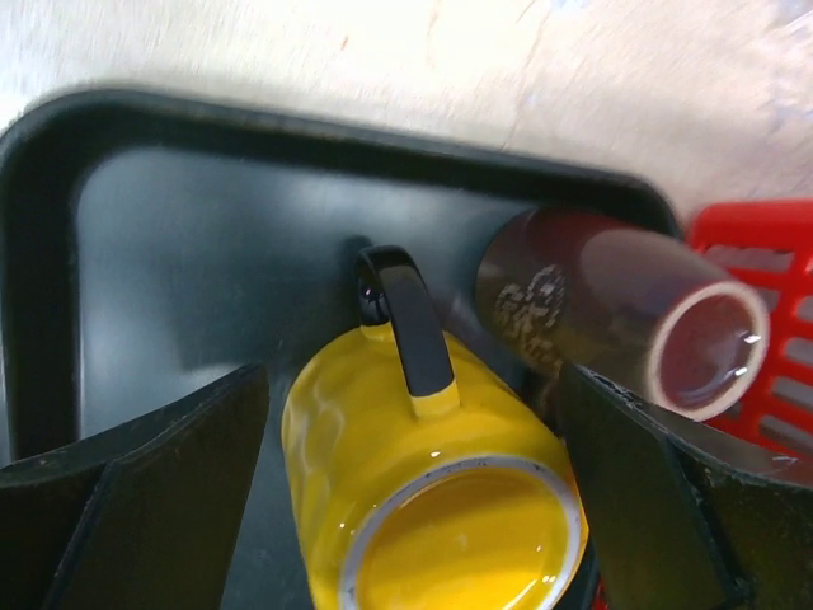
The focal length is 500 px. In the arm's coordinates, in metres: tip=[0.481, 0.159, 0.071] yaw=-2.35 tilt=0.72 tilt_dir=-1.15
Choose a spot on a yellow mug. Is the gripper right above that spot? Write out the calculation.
Yellow mug: at (436, 496)
Going straight down, the gripper lands at: (411, 372)
Offset right in the picture: about -0.006 m, ignoring height (the point only appears right of the landing spot because of the viewpoint)
Offset up in the picture: about -0.016 m
Picture right, in the arm's axes = (cos(yaw), sin(yaw)) = (cos(-2.35), sin(-2.35)) = (-0.703, -0.711)
Picture up, in the arm's axes = (-sin(yaw), cos(yaw)) = (0.711, -0.703)
Move = offset right * picture right + offset up * picture up = -0.006 * (-0.703, -0.711) + (-0.016) * (0.711, -0.703) = (-0.007, 0.016) m
New position = tip + move = (0.481, 0.159) + (-0.007, 0.016) = (0.474, 0.175) m
Distance to move = sqrt((-0.007)^2 + 0.016^2) = 0.017 m
Lined up (within 0.02 m)? 0.017 < 0.02, so yes
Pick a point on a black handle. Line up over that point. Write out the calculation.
Black handle: at (394, 295)
Going straight down, the gripper lands at: (411, 372)
Offset right in the picture: about -0.009 m
Offset up in the picture: about 0.026 m
Picture right, in the arm's axes = (cos(yaw), sin(yaw)) = (cos(-2.35), sin(-2.35)) = (-0.703, -0.711)
Picture up, in the arm's axes = (-sin(yaw), cos(yaw)) = (0.711, -0.703)
Move = offset right * picture right + offset up * picture up = -0.009 * (-0.703, -0.711) + 0.026 * (0.711, -0.703) = (0.025, -0.012) m
New position = tip + move = (0.481, 0.159) + (0.025, -0.012) = (0.506, 0.147) m
Distance to move = sqrt(0.025^2 + (-0.012)^2) = 0.028 m
Lined up already (within 0.02 m)? 0.028 >= 0.02, so no
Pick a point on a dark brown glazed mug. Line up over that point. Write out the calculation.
Dark brown glazed mug: at (593, 291)
Going straight down, the gripper lands at: (411, 372)
Offset right in the picture: about 0.055 m
Offset up in the picture: about 0.023 m
Picture right, in the arm's axes = (cos(yaw), sin(yaw)) = (cos(-2.35), sin(-2.35)) = (-0.703, -0.711)
Picture up, in the arm's axes = (-sin(yaw), cos(yaw)) = (0.711, -0.703)
Move = offset right * picture right + offset up * picture up = 0.055 * (-0.703, -0.711) + 0.023 * (0.711, -0.703) = (-0.022, -0.055) m
New position = tip + move = (0.481, 0.159) + (-0.022, -0.055) = (0.459, 0.104) m
Distance to move = sqrt((-0.022)^2 + (-0.055)^2) = 0.059 m
Lined up already (within 0.02 m)? 0.059 >= 0.02, so no
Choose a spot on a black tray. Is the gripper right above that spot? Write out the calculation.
Black tray: at (182, 235)
Going straight down, the gripper lands at: (411, 372)
Offset right in the picture: about -0.066 m
Offset up in the picture: about 0.039 m
Picture right, in the arm's axes = (cos(yaw), sin(yaw)) = (cos(-2.35), sin(-2.35)) = (-0.703, -0.711)
Picture up, in the arm's axes = (-sin(yaw), cos(yaw)) = (0.711, -0.703)
Move = offset right * picture right + offset up * picture up = -0.066 * (-0.703, -0.711) + 0.039 * (0.711, -0.703) = (0.074, 0.020) m
New position = tip + move = (0.481, 0.159) + (0.074, 0.020) = (0.555, 0.179) m
Distance to move = sqrt(0.074^2 + 0.020^2) = 0.077 m
Lined up (within 0.02 m)? 0.077 >= 0.02, so no
